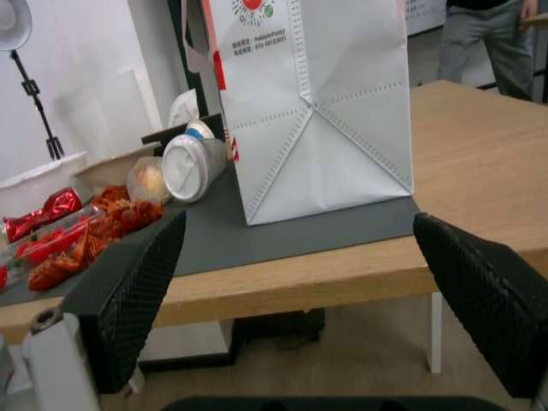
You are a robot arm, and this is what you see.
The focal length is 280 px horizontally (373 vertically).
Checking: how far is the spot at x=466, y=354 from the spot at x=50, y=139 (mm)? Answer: Looks like 1458 mm.
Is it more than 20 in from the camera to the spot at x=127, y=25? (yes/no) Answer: yes
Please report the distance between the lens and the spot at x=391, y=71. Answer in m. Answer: The camera is 0.262 m from the spot at x=391, y=71.
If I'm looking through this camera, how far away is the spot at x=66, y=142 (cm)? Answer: Close to 96.6 cm.
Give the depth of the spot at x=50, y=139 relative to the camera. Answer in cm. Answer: Around 82.4 cm.
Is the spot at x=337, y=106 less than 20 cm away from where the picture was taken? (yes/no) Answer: no
